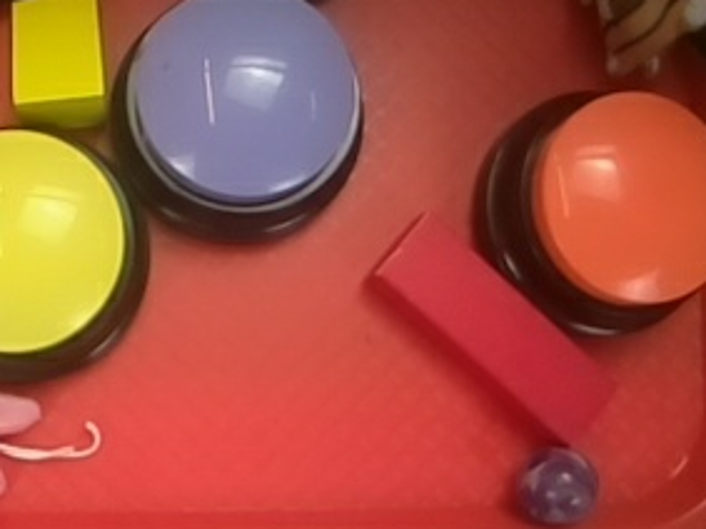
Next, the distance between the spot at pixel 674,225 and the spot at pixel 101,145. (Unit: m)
0.191
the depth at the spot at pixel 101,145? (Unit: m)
0.279
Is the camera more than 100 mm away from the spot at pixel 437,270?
yes
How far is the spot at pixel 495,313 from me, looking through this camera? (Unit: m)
0.301
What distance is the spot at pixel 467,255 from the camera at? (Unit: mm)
303
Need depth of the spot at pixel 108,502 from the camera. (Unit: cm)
26.8
